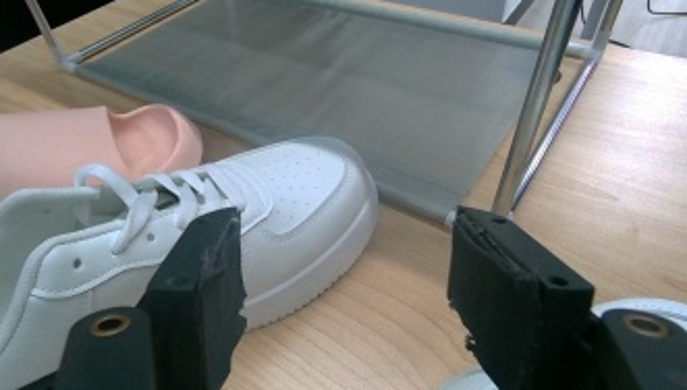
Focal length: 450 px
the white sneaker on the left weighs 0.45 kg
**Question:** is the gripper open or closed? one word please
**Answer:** open

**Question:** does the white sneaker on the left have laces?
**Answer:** yes, it has white laces.

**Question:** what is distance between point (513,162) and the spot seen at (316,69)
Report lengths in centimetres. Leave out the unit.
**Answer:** 26

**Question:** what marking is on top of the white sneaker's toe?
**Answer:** tiny perforated holes

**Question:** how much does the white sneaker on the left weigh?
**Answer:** 0.45 kg

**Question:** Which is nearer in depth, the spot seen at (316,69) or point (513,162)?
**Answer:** point (513,162)

